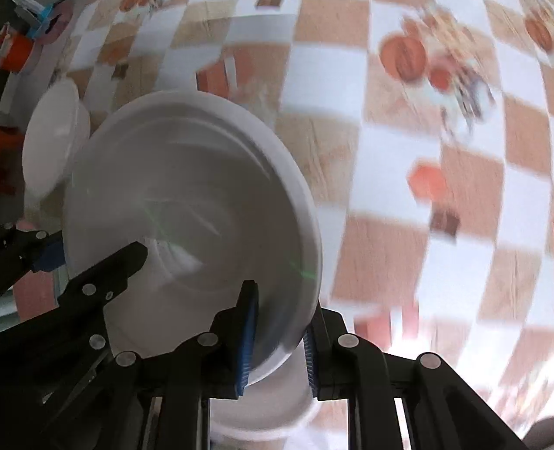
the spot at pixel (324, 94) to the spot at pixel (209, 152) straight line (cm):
9.8
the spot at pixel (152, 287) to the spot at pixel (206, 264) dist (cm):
3.7
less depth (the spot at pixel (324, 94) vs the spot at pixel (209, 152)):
spot at pixel (209, 152)
